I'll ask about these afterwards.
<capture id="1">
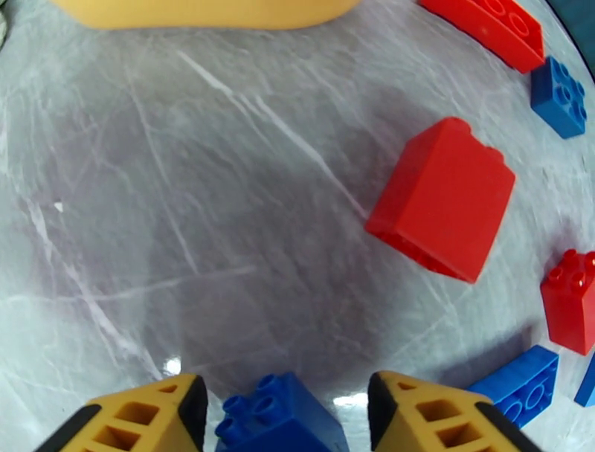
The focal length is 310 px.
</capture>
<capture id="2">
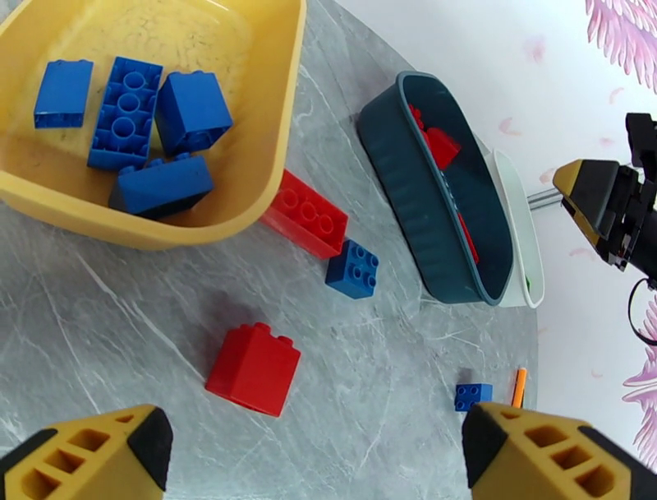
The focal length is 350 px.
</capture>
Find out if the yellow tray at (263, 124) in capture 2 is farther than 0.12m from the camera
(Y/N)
Y

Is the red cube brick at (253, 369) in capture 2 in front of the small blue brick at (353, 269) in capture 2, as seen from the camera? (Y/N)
Y

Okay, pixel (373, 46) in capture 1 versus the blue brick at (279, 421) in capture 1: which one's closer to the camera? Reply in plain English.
The blue brick at (279, 421) in capture 1, I think.

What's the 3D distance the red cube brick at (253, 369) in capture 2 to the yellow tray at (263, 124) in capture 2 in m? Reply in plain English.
~0.126m

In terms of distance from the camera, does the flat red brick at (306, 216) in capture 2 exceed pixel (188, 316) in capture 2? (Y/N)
Y

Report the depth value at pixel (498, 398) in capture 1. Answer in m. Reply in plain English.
It's 0.088m away.

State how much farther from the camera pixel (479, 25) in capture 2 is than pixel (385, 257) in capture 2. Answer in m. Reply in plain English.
Just about 0.069m.

